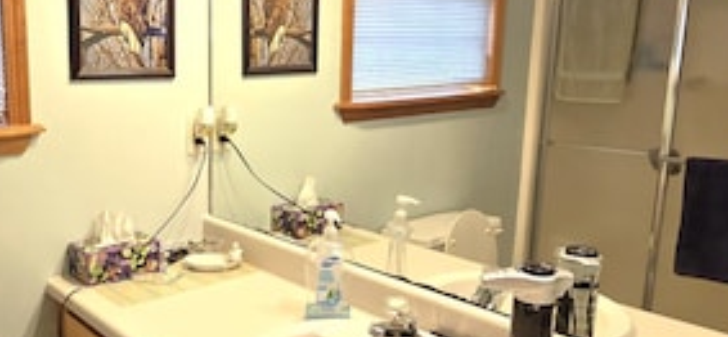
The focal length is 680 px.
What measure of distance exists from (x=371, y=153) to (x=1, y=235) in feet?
3.34

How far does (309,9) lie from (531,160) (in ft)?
2.66

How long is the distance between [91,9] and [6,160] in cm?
46

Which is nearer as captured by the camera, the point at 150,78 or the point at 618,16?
the point at 618,16

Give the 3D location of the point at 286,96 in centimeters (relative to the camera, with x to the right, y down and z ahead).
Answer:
(-25, -22, 205)

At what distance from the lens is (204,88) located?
80.3 inches

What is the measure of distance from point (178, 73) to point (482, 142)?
0.91 meters

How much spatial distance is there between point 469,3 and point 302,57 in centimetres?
56

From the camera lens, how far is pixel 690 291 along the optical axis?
1.33 m

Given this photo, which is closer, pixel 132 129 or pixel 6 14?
pixel 6 14

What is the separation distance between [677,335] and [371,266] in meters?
0.67

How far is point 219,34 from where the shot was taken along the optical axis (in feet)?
6.62

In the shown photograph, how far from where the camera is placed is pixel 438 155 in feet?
5.67

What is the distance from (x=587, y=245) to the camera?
143cm

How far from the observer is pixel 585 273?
140 cm

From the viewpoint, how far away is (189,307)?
1.64 metres

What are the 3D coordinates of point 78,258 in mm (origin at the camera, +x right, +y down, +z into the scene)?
(-791, 249, 1764)

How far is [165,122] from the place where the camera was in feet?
6.43

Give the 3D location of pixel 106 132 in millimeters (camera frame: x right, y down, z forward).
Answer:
(-730, -102, 1822)

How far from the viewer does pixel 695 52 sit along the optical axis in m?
1.30

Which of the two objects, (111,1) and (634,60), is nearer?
(634,60)
